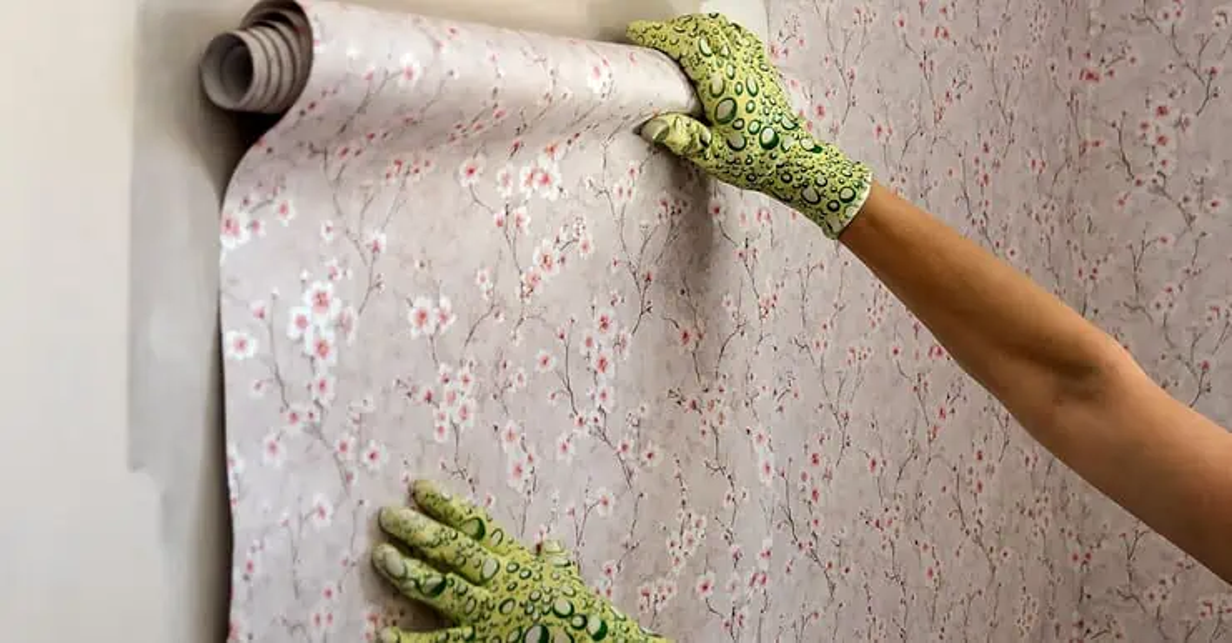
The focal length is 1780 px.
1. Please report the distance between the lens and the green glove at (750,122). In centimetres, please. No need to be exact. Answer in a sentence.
It's roughly 121 cm from the lens.
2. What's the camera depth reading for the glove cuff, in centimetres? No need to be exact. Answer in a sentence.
That's 122 cm.
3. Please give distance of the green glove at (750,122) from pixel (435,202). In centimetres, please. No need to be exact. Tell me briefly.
Somewhere around 25 cm.
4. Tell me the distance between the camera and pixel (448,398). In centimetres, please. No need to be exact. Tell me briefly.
Looks like 110 cm.
